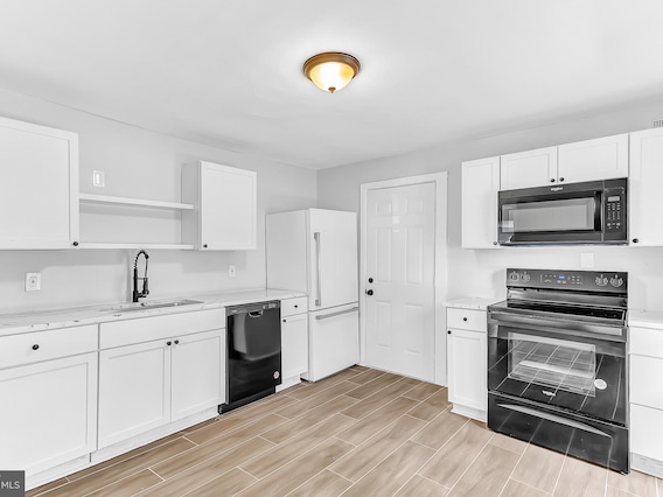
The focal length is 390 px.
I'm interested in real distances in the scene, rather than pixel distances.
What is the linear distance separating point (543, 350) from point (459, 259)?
1199mm

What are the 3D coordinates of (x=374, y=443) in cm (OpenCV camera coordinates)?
(30, 138, 275)

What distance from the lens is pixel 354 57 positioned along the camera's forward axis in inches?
80.7

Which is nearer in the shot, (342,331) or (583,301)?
(583,301)

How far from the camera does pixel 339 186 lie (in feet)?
15.4

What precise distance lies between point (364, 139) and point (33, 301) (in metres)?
2.88

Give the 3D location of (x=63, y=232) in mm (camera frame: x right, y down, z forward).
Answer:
(-1713, -100, 2416)

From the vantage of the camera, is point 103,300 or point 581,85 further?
point 103,300

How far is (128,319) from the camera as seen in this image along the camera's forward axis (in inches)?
99.6

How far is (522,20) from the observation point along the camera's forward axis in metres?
1.77

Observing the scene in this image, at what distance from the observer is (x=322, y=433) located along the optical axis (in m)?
2.89

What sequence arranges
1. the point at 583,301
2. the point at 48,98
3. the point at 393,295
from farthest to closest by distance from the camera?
the point at 393,295 > the point at 583,301 > the point at 48,98

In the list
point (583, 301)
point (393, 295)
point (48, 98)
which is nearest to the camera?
point (48, 98)

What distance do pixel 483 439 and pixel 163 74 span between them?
127 inches

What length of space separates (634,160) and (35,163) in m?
3.80

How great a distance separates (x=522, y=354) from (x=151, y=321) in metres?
2.64

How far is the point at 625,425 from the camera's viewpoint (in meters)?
2.46

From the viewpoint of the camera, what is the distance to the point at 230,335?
10.4 ft

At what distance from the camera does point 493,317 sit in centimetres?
295

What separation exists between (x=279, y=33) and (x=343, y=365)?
134 inches

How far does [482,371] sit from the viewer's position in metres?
3.08

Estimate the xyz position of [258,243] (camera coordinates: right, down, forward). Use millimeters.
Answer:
(-795, -57, 4176)

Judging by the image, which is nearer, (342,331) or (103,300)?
(103,300)
